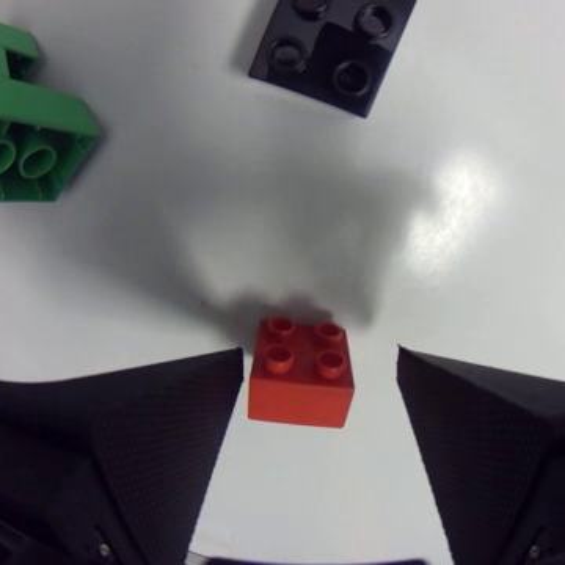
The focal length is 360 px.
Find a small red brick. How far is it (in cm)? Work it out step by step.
Location: (303, 372)
Edge pixels: (251, 368), (351, 377)
Span in pixels = sqrt((351 - 251)^2 + (377 - 368)^2) = 100 px
Physical span ≈ 3.0 cm
Depth = focal length * physical span / span in pixels = 360 * 3.0 / 100 = 10.8 cm
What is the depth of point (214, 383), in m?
0.09
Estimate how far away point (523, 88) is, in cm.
9.3
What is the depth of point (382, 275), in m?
0.12
